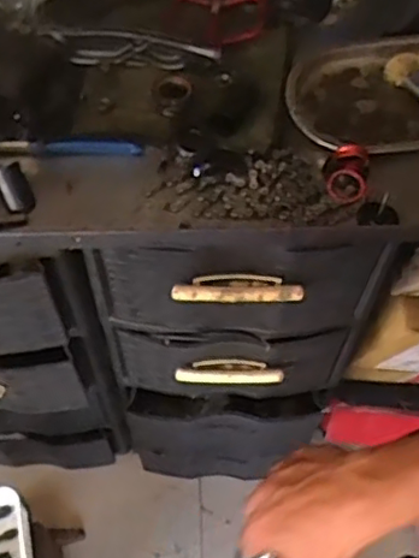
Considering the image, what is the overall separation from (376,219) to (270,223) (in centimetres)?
9.8

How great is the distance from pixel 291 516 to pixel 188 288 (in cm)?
30.7

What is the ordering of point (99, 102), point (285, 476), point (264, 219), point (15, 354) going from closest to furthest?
point (285, 476), point (264, 219), point (99, 102), point (15, 354)

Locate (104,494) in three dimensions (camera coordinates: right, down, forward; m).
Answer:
(-0.206, 0.422, 1.364)

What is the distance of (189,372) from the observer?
942 mm

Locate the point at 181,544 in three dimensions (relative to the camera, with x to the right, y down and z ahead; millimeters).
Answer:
(-55, 505, 1341)

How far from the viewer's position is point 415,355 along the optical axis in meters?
1.09

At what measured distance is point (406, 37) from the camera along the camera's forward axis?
785 mm

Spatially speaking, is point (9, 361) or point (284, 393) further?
point (284, 393)

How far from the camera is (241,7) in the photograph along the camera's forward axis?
0.82m

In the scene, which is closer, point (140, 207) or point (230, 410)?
point (140, 207)

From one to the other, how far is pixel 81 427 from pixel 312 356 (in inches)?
18.83

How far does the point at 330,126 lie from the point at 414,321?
1.163 ft

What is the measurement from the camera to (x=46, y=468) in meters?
1.37

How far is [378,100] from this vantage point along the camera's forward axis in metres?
0.76

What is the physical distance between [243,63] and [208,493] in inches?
35.86

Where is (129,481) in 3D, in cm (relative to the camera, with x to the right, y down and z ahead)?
(-15.9, 40.0, 138.1)

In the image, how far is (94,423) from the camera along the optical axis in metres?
1.22

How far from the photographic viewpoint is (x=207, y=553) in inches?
52.69

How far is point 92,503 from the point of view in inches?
53.45

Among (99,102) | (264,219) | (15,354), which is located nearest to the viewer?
(264,219)

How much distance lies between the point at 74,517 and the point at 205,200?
880 mm

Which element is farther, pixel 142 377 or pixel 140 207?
pixel 142 377
